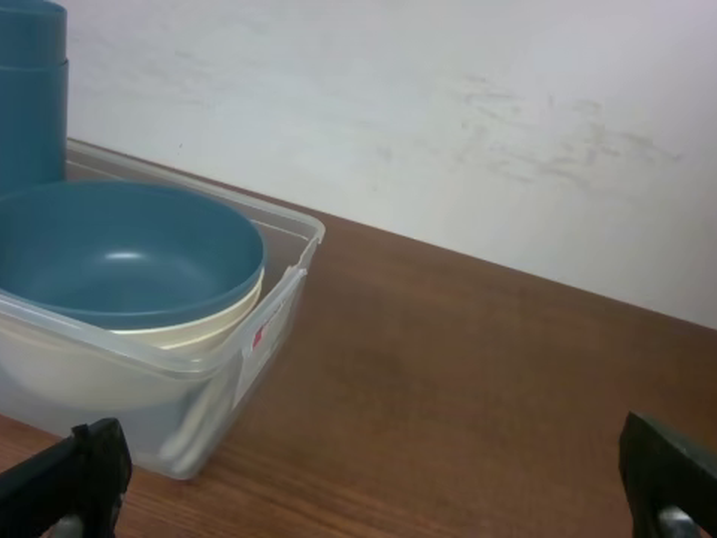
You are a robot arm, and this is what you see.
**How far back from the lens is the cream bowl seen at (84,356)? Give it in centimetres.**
22.4 centimetres

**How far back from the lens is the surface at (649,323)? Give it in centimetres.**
57.1 centimetres

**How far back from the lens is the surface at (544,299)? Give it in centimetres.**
56.3 centimetres

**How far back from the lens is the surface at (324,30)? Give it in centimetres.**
55.7 centimetres

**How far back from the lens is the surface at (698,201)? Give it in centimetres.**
56.8 centimetres

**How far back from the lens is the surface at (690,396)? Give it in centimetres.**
45.3 centimetres

